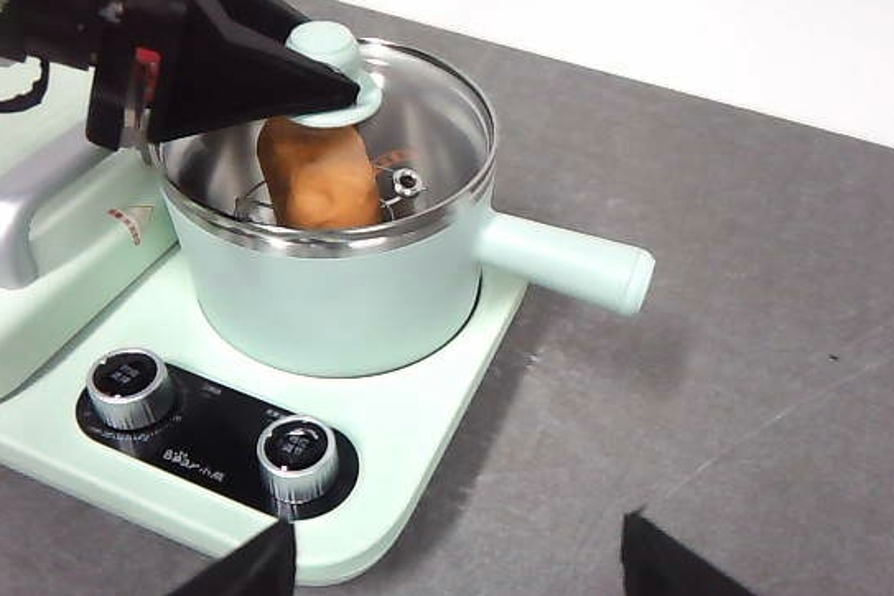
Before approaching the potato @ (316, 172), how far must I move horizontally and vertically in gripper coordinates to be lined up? 6.6 cm left and 3.0 cm up.
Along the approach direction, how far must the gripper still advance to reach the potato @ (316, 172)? 24.9 cm.
